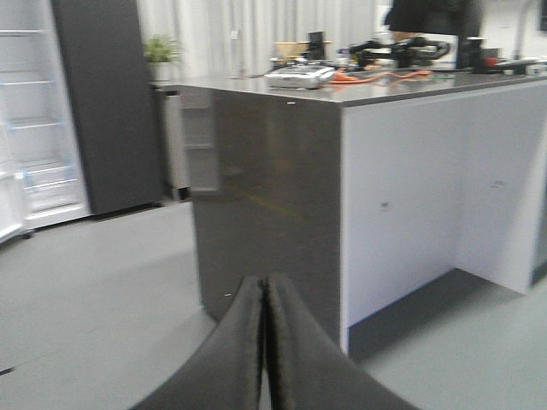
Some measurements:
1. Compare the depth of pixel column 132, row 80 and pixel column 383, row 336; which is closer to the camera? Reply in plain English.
Comparing pixel column 132, row 80 with pixel column 383, row 336, the nearer to the camera is pixel column 383, row 336.
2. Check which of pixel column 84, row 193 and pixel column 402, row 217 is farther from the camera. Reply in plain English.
Of the pair pixel column 84, row 193 and pixel column 402, row 217, the one farther out is pixel column 84, row 193.
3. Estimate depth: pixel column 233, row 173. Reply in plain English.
Judging by eye, pixel column 233, row 173 is 1.32 metres from the camera.
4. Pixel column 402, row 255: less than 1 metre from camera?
no
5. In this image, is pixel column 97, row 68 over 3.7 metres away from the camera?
no
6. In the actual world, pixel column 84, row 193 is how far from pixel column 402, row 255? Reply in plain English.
The estimated distance from pixel column 402, row 255 to pixel column 84, row 193 is 2.02 metres.
